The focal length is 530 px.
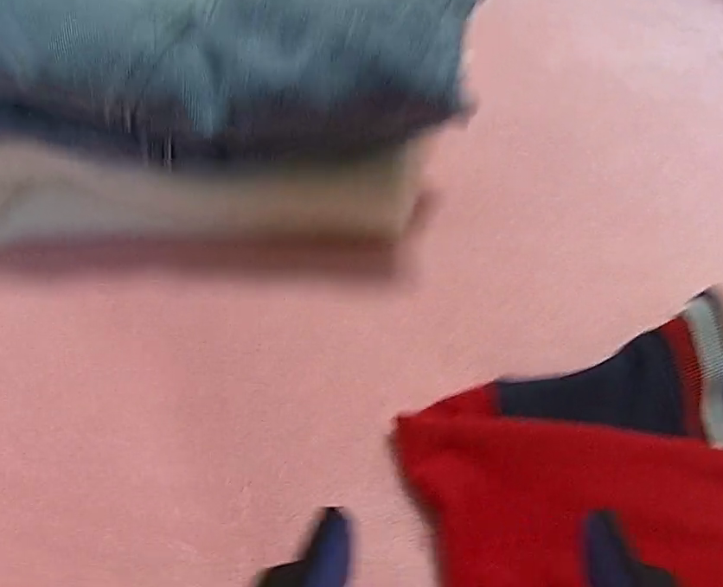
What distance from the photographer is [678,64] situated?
0.488 m

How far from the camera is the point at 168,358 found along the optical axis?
0.190m

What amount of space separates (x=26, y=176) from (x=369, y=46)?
6.61 inches

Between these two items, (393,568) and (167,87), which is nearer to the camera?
(393,568)

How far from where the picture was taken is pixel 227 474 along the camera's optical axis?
0.161 meters

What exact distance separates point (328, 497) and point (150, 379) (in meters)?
0.079

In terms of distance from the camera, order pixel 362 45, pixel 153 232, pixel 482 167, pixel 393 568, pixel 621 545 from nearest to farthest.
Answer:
pixel 621 545 < pixel 393 568 < pixel 362 45 < pixel 153 232 < pixel 482 167

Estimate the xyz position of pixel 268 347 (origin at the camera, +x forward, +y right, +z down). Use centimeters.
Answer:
(19.5, -3.4, 1.9)

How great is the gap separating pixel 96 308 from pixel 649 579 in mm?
214

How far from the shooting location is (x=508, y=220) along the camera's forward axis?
254 mm

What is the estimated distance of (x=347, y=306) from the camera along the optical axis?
8.26 inches

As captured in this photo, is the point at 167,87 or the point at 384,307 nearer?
the point at 167,87

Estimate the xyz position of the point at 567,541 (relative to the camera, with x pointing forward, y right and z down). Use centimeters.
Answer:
(13.4, 5.9, 7.1)

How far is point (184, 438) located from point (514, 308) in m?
0.138

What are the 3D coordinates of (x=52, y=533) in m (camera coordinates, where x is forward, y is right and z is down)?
(0.141, -0.106, 0.071)

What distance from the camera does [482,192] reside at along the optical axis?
0.269 meters

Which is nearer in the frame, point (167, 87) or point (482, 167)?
point (167, 87)

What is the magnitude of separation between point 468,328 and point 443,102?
8.7 cm

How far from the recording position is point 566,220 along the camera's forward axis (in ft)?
0.849

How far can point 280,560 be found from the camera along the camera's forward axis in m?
0.142

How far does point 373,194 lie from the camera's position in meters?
0.223

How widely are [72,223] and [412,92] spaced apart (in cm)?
16.9

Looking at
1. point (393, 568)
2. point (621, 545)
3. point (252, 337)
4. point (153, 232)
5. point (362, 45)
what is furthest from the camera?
point (153, 232)
